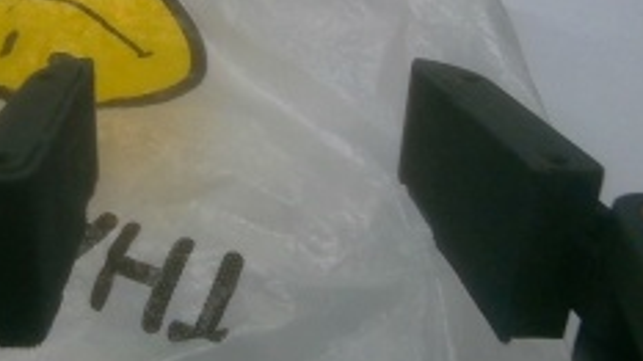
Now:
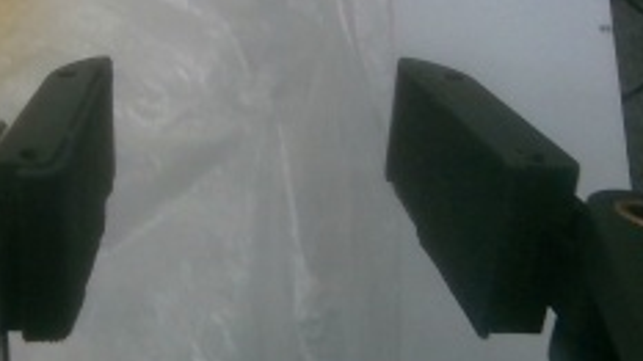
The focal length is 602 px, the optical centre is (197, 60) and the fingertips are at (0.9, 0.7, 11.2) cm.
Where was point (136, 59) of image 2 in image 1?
[307, 198]
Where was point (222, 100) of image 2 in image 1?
[384, 247]
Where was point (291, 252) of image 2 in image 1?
out of view
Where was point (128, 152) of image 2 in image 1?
[304, 287]
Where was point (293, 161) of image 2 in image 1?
[451, 318]
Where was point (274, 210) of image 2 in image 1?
out of view
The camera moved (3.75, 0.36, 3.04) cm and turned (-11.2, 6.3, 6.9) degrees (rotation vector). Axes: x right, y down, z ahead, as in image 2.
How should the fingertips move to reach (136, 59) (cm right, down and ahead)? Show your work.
Same point in image 1: (307, 198)
Lens distortion: small
Corrected for the turn = (307, 198) rotated by (11.2, -6.3, -6.9) degrees = (246, 67)
Shift in x = 246 − 136 = 110 px
Pixels from centre = 246 − 197 = 49 px
Depth = (focal length × move right − pixels from centre × move ahead) ÷ shift = (602 × 3.75 − 49 × 3.04) ÷ 110 = (2257.5 − 148.96) ÷ 110 = 2108.54 ÷ 110 = 19.2 cm
Right of the camera = (x − centre x) × depth ÷ focal length = (136 − 197) × 19.2 ÷ 602 = -1.9 cm
Down from the camera = (y − centre y) × depth ÷ focal length = (59 − 60) × 19.2 ÷ 602 = 0.0 cm
Offset = (right, down, depth) − fingertips = (-1.9, 0.0, 19.2) − (0.9, 0.7, 11.2) = (-2.8, -0.7, 8.0) cm
If I closed now, would that point be between the fingertips? no
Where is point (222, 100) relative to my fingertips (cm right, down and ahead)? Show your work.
Same point in image 1: (384, 247)
Lens distortion: small
Corrected for the turn = (384, 247) rotated by (11.2, -6.3, -6.9) degrees = (321, 103)
Shift in x = 321 − 222 = 99 px
Pixels from centre = 321 − 197 = 124 px
Depth = (focal length × move right − pixels from centre × move ahead) ÷ shift = (602 × 3.75 − 124 × 3.04) ÷ 99 = (2257.5 − 376.96) ÷ 99 = 1880.54 ÷ 99 = 19.0 cm
Right of the camera = (x − centre x) × depth ÷ focal length = (222 − 197) × 19.0 ÷ 602 = 0.8 cm
Down from the camera = (y − centre y) × depth ÷ focal length = (100 − 60) × 19.0 ÷ 602 = 1.3 cm
Offset = (right, down, depth) − fingertips = (0.8, 1.3, 19.0) − (0.9, 0.7, 11.2) = (-0.1, 0.6, 7.8) cm
If I closed now, would that point be between the fingertips? no
